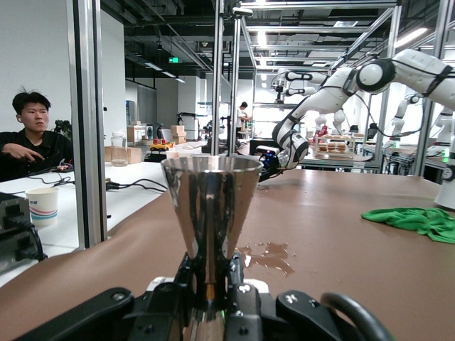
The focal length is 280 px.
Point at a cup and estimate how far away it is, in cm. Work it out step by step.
Position in the image: (43, 199)
Opposite edges: (41, 188), (41, 226)
Apparent span = 226 - 188 = 38 px
Actual span ≈ 9.2 cm
Distance = focal length · actual span / apparent span = 280 · 9.2 / 38 = 67.8 cm
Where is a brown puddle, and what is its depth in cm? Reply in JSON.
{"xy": [272, 257], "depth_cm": 54.1}
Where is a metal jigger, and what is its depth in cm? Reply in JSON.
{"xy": [210, 187], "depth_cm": 10.7}
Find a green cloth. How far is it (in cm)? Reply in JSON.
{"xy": [434, 223], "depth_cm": 69.5}
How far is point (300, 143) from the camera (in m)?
1.212
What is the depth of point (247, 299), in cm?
11.0
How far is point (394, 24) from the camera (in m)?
1.986
